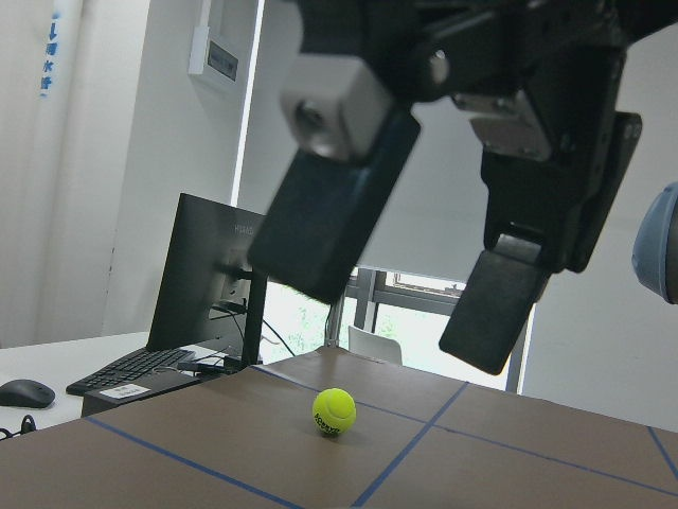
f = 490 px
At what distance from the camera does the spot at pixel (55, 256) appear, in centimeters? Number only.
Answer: 220.6
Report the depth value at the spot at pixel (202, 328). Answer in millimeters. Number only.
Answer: 1084
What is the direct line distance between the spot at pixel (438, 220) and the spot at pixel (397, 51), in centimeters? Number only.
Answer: 229.9
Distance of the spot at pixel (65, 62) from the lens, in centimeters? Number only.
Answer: 212.4
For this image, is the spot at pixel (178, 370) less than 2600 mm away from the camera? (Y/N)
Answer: Y
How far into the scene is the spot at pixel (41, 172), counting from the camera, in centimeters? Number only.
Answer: 214.3
